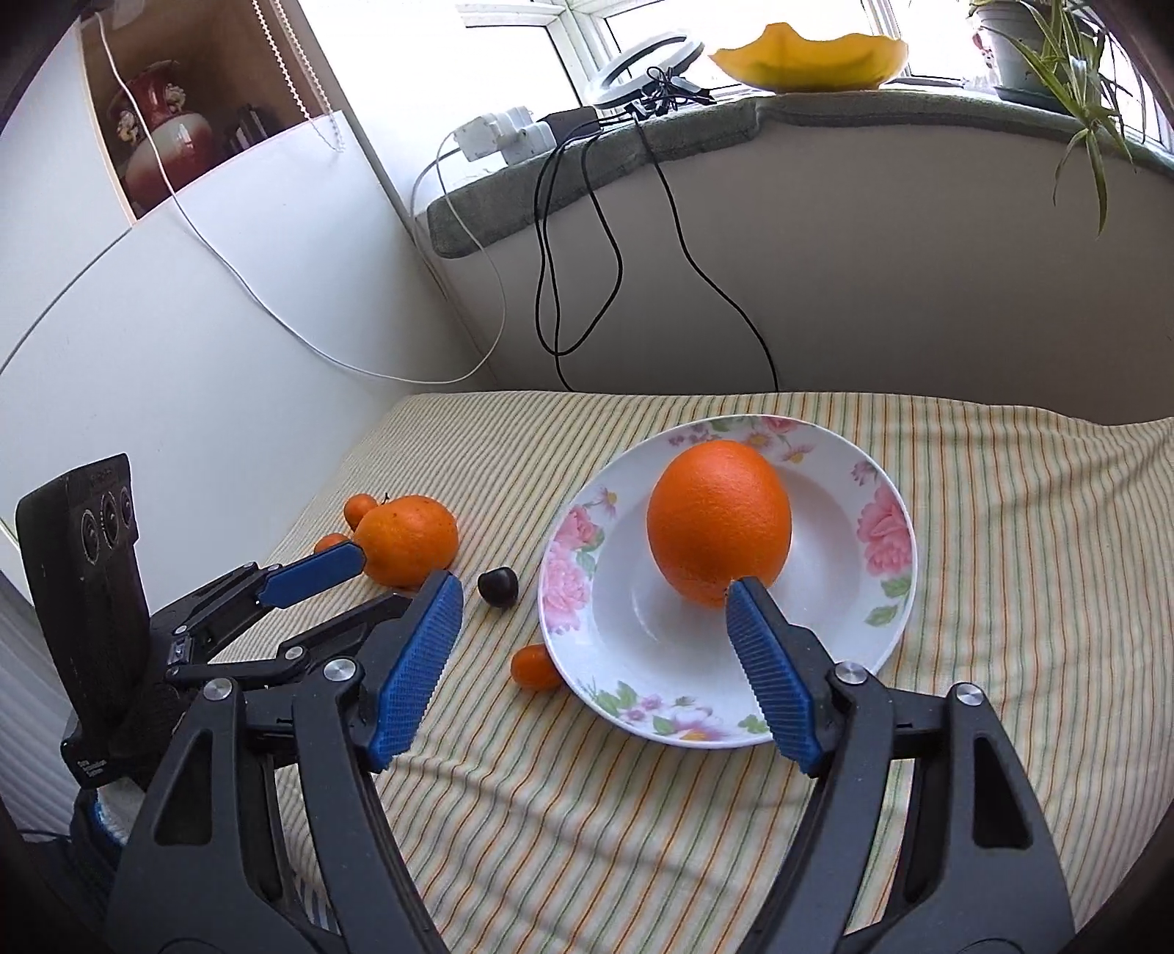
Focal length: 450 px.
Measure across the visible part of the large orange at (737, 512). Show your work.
True size ~ 6.3 cm
Edge pixels: (651, 552), (786, 490)
Size in pixels = sqrt((786 - 651)**2 + (552 - 490)**2) = 149 px
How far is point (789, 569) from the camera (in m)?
0.203
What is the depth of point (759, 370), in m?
0.455
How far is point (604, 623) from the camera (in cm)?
20.8
